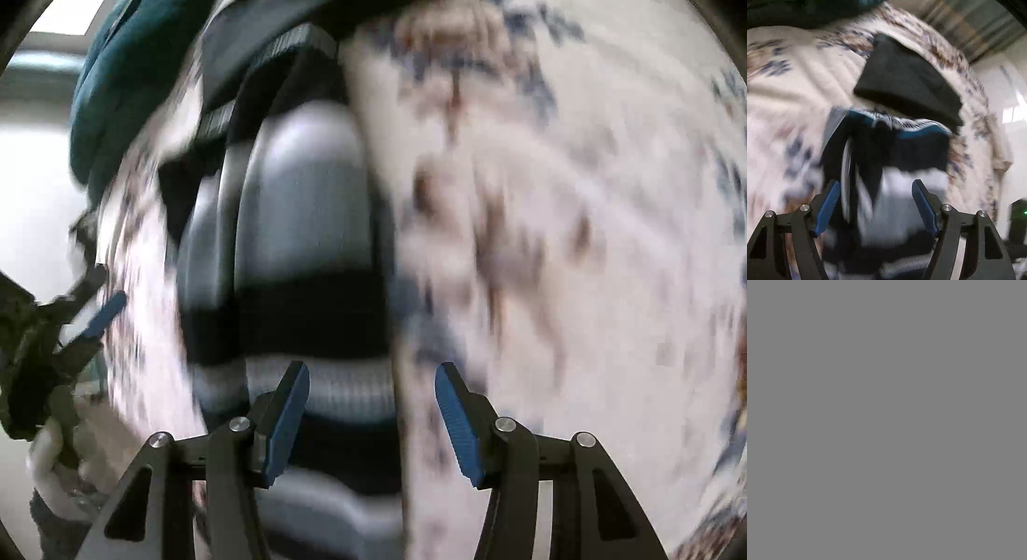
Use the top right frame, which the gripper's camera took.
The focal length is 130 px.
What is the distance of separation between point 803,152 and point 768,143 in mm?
58

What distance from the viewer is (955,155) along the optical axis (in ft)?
1.029

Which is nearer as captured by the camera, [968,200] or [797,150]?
[797,150]

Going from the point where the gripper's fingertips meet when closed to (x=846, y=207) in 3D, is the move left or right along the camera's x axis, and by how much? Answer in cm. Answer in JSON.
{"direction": "left", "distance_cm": 4.0}

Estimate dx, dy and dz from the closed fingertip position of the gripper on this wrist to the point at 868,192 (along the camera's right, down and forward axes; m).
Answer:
(-0.012, 0.032, 0.043)

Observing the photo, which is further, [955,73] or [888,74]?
[955,73]

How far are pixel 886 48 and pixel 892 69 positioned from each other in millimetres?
84

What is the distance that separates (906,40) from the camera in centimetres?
38.9

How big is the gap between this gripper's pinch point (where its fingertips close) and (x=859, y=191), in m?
0.053

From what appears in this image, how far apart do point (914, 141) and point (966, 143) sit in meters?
0.236

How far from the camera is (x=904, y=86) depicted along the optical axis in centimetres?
25.7

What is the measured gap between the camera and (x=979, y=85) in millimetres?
680

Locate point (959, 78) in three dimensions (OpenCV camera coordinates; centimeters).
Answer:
(34.4, -28.5, 49.7)

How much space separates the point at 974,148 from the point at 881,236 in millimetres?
393

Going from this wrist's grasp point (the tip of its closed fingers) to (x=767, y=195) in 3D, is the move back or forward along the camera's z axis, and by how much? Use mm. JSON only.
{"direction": "back", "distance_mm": 24}

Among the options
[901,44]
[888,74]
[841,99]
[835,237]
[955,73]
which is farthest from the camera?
[955,73]

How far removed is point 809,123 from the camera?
0.550 ft

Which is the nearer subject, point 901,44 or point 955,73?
point 901,44

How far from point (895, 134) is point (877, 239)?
0.169 m

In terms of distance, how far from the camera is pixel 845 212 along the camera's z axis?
0.492 ft

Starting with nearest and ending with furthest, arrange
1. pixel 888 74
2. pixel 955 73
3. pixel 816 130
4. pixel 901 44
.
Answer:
1. pixel 816 130
2. pixel 888 74
3. pixel 901 44
4. pixel 955 73

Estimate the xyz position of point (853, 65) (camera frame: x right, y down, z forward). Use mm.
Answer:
(-68, -158, 241)

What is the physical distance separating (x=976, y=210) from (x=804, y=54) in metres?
0.626

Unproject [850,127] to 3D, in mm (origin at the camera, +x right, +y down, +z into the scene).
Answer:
(-52, -18, 185)

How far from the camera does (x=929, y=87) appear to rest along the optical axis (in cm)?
30.3

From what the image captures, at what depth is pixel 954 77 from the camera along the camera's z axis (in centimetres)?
46.3

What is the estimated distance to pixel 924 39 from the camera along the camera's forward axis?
18.92 inches
